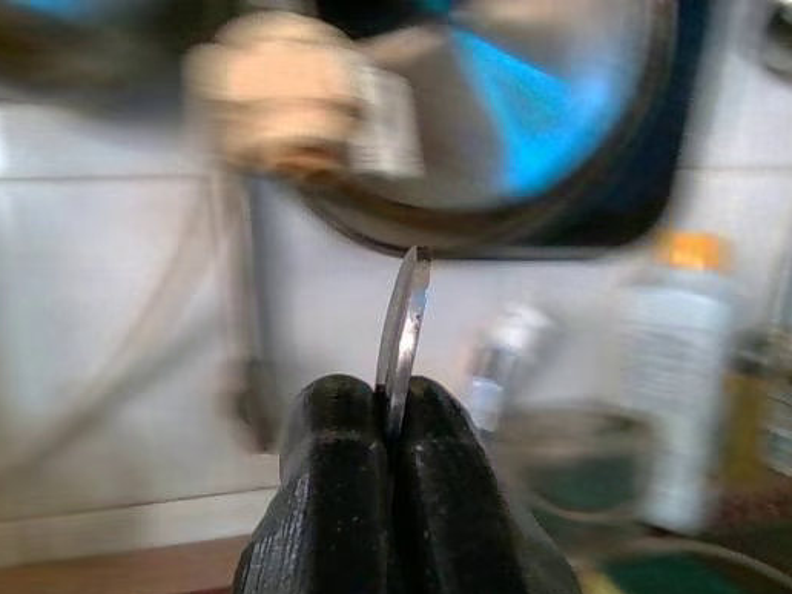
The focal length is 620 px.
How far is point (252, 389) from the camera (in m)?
0.383
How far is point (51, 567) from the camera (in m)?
0.444
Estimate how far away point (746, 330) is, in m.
0.569
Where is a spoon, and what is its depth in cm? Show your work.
Pixel: (402, 330)
Endpoints: (383, 421), (417, 248)
Size in pixels = sqrt((417 - 383)^2 + (421 - 248)^2) = 176 px
Physical size: about 2.5 cm
Distance from the camera = focal length * physical size / size in pixels = 620 * 2.5 / 176 = 8.8 cm
